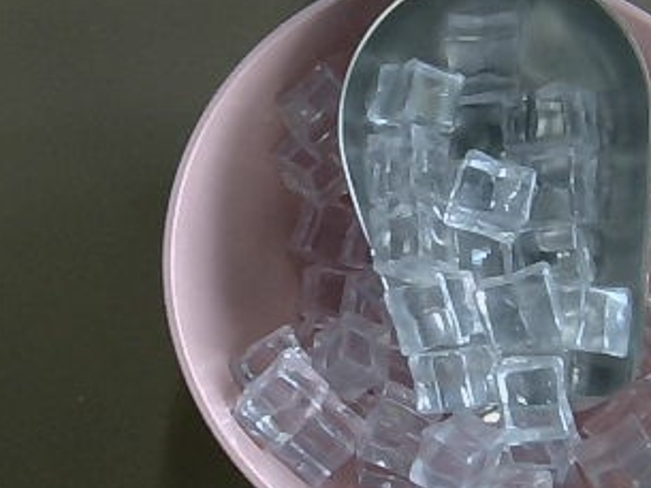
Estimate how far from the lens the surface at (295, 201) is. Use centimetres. approximately 38.3 cm
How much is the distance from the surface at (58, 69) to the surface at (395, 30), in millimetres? approximately 172 mm
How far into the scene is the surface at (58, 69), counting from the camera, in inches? approximately 16.8 in
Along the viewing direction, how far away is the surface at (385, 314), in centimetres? approximately 34.0 cm
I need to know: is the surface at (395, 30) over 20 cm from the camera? yes
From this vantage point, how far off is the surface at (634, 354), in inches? approximately 12.4 in
